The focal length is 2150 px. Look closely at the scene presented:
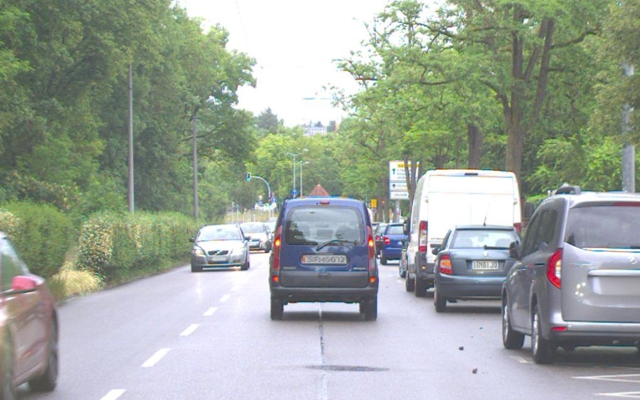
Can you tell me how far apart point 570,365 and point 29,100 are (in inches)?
2311

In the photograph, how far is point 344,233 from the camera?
3110 centimetres

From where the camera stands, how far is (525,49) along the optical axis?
55.0 metres

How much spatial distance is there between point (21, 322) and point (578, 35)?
4221 centimetres

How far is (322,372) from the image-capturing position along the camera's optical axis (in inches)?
817

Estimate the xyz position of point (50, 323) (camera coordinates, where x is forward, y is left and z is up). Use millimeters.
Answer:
(17468, 2188, -993)

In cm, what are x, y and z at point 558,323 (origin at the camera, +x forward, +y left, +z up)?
(2248, -249, -129)

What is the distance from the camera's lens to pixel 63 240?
39147 millimetres

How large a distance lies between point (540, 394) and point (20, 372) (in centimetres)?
480

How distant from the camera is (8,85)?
211ft

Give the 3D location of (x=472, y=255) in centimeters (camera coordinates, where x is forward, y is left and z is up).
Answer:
(3504, -249, -91)

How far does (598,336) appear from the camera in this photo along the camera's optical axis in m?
21.9

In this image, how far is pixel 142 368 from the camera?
21265 millimetres

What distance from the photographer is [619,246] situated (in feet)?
71.8

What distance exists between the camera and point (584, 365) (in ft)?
72.6

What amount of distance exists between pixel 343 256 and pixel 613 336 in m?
9.71
